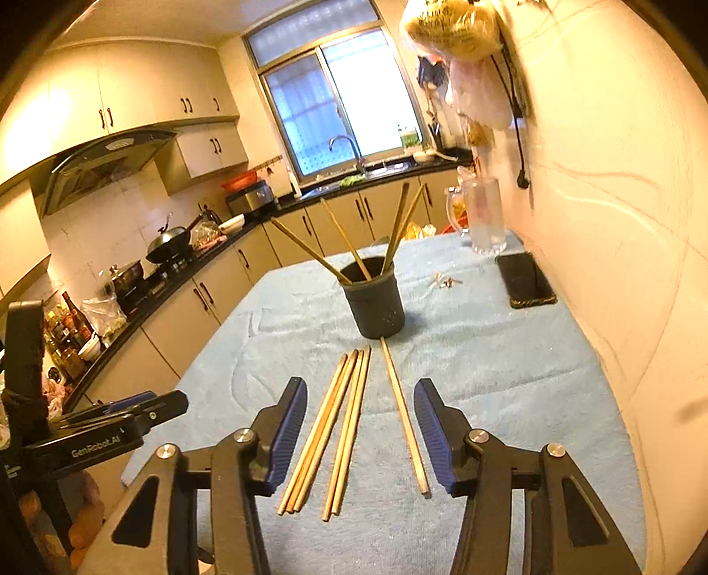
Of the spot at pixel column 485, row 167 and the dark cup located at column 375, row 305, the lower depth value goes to the dark cup located at column 375, row 305.
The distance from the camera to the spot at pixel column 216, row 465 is 6.0 centimeters.
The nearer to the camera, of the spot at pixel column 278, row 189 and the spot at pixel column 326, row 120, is the spot at pixel column 326, row 120.
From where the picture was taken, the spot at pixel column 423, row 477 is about 20.3 centimeters away.
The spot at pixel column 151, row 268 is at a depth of 136.6 centimeters.
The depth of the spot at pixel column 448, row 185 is 134.4 centimeters.
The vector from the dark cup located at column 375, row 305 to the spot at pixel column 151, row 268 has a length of 170.8 centimeters.
